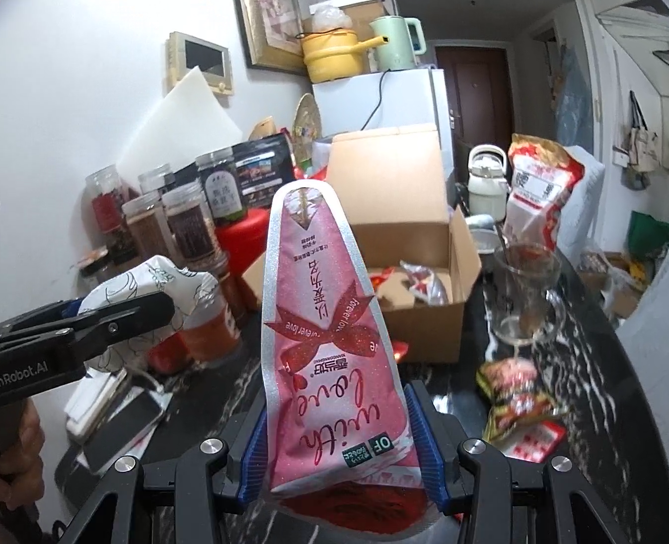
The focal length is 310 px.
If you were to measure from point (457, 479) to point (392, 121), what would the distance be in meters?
1.20

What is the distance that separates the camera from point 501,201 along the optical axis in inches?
25.73

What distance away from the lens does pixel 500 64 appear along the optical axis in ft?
8.99

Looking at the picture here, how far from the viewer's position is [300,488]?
0.08m

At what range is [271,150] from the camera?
532 mm

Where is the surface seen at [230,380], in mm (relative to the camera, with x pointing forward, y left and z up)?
(370, 140, -140)

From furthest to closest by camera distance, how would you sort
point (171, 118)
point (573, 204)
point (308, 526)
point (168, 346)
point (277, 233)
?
point (573, 204) > point (171, 118) > point (168, 346) > point (308, 526) > point (277, 233)

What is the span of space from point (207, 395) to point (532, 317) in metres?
0.41

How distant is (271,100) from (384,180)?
0.65 m

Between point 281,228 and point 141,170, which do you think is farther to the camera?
point 141,170

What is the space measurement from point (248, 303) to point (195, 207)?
0.615 feet

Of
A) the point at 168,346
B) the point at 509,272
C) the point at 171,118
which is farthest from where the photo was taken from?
the point at 171,118

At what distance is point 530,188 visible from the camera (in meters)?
0.41

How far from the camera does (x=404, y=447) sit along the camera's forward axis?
83 millimetres

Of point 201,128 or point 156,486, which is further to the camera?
point 201,128

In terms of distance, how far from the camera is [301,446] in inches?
3.44

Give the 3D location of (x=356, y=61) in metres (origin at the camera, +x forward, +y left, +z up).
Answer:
(0.987, -0.076, 0.825)

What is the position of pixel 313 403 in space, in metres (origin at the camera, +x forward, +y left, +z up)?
(0.093, 0.007, -0.043)

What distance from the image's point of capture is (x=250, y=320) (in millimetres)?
484

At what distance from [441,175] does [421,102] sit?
68.0cm

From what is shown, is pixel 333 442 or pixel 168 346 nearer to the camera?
pixel 333 442

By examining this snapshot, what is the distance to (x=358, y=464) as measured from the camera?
81 millimetres

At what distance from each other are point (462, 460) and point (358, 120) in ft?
3.99
